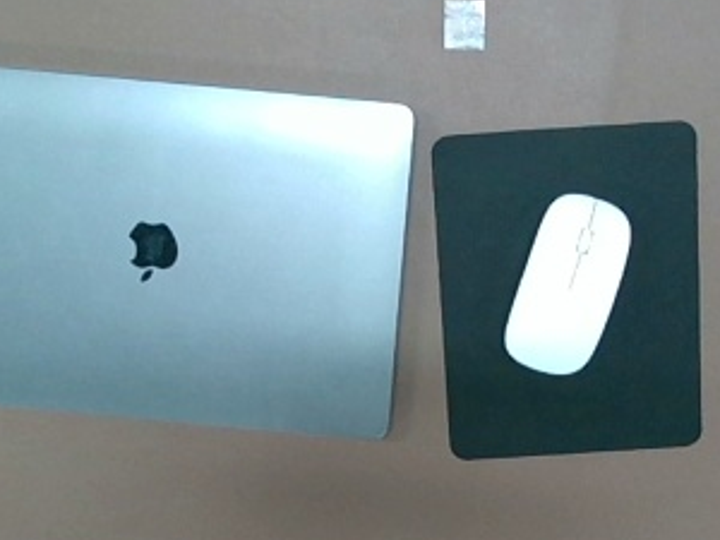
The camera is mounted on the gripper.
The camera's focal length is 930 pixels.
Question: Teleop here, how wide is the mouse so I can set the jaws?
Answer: Approx. 61 mm

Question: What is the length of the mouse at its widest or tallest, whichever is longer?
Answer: Approx. 113 mm

